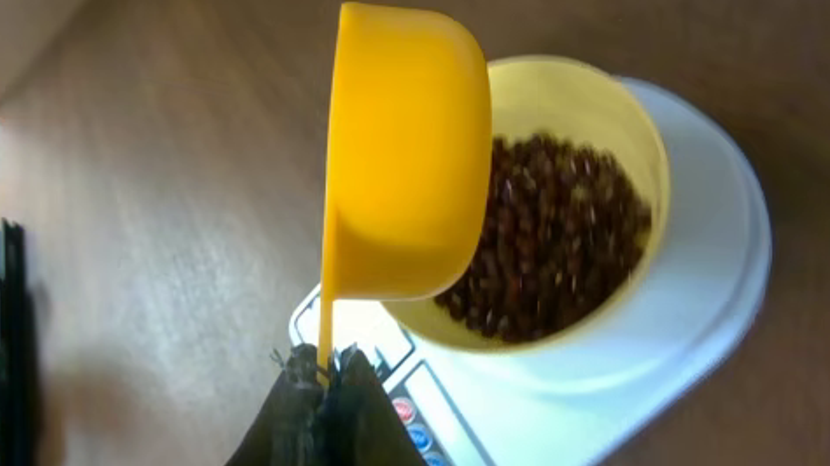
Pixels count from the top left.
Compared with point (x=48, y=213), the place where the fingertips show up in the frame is lower.
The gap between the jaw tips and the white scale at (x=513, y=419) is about 0.167 metres.
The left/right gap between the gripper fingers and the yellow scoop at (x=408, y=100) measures 0.013 metres right.
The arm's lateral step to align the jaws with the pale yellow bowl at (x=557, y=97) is 0.089 metres right.
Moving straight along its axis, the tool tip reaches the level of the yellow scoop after 0.025 metres.
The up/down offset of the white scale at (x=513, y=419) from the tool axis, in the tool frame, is 0.118 metres down.
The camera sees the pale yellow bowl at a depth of 0.232 metres.
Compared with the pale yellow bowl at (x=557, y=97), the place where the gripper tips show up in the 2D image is lower.
